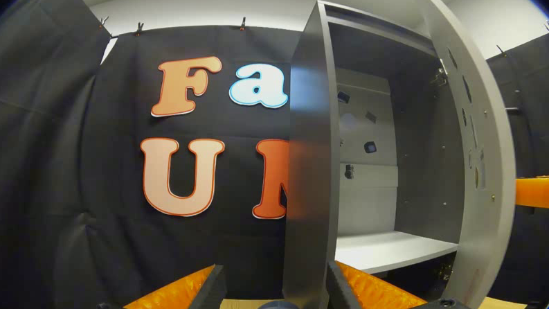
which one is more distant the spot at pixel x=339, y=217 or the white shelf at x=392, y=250 spot at pixel x=339, y=217
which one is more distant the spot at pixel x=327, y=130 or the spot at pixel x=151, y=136 spot at pixel x=151, y=136
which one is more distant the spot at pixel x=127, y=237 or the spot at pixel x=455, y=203 spot at pixel x=127, y=237
